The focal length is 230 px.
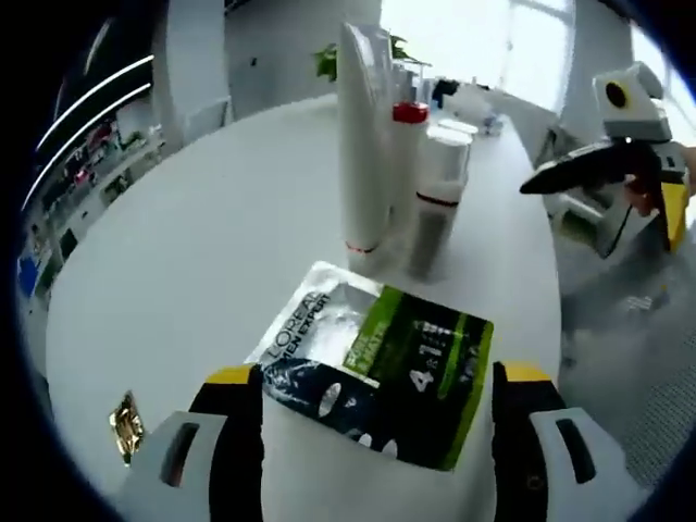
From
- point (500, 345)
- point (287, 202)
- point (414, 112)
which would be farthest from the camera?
point (287, 202)

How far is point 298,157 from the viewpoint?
0.38 m

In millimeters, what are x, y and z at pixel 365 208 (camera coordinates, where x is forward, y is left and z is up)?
(143, 3, 38)

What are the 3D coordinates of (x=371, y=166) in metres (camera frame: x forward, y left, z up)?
(0.121, 0.000, 0.057)

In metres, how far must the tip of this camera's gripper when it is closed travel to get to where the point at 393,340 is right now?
0.04

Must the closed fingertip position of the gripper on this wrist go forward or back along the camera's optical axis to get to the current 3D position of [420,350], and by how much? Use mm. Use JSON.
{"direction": "forward", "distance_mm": 26}

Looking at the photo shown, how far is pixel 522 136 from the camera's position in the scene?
57.79 inches

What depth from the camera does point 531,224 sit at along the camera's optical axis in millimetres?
259

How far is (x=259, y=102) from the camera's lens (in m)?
2.07

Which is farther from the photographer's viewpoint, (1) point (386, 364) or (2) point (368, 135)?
(1) point (386, 364)

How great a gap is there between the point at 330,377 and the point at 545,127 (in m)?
2.34

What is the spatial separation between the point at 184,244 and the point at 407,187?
0.28 meters

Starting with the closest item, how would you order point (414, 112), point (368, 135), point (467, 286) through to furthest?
point (368, 135) < point (414, 112) < point (467, 286)

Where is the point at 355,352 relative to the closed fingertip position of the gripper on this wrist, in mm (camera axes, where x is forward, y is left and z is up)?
(25, 8, -7)

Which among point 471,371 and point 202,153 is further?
point 202,153

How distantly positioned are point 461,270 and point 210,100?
2767mm

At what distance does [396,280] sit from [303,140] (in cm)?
42.9

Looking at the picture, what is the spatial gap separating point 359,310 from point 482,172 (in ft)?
1.14

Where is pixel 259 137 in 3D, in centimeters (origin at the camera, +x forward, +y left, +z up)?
(51.1, 30.9, 36.1)

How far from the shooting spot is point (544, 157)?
1431 millimetres

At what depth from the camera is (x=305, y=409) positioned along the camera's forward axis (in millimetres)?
123

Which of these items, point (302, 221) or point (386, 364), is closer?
point (386, 364)

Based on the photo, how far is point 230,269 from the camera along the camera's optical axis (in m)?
0.20

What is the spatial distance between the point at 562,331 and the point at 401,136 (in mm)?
222

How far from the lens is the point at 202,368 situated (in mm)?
135

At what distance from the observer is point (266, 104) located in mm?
2094

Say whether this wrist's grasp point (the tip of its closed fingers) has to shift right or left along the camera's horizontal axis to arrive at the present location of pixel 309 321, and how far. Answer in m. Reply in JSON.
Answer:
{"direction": "left", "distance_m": 0.043}
